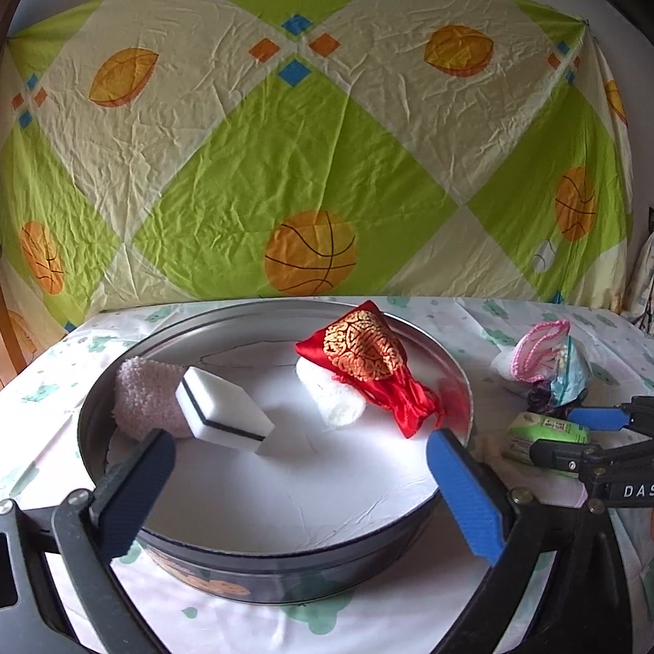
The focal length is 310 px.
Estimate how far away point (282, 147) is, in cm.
37.4
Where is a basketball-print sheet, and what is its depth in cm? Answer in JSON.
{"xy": [181, 151], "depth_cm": 37.5}
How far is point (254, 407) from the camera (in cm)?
22.7
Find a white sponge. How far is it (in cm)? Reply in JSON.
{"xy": [220, 414], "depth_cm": 18.7}
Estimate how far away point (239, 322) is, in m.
0.319
